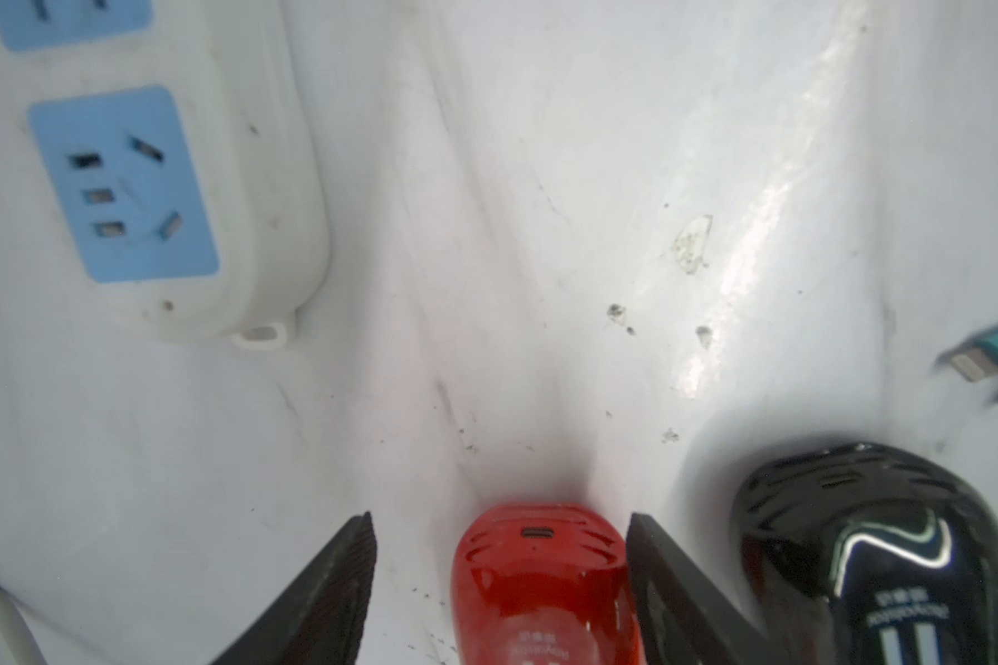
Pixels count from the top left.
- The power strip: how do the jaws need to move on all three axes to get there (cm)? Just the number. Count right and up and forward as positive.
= (-6.5, 9.4, 2.0)
